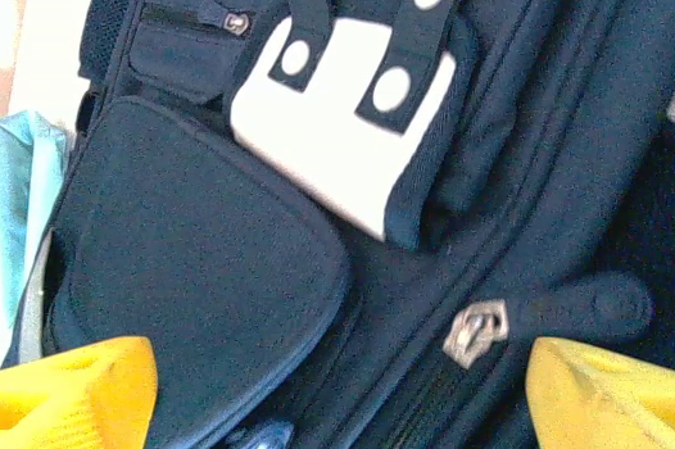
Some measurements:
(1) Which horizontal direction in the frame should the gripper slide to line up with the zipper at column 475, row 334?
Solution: Right.
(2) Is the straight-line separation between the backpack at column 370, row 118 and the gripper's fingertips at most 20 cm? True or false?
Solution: True.
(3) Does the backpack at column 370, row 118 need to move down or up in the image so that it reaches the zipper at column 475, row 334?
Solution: Down.
